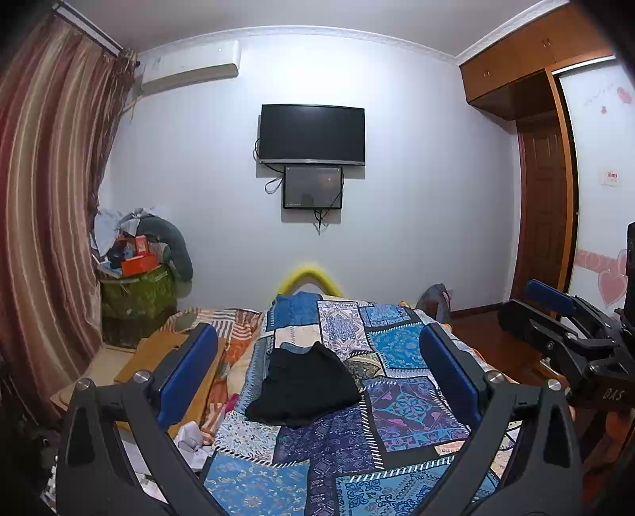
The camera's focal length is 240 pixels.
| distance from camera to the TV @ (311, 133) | 1.47 m |
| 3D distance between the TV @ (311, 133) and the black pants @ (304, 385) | 1.47 m |
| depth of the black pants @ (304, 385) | 0.52 m |
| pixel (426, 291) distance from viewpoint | 1.82 m |
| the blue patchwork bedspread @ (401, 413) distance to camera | 0.41 m |
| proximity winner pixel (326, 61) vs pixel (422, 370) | pixel (422, 370) |
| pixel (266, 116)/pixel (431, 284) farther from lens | pixel (431, 284) |
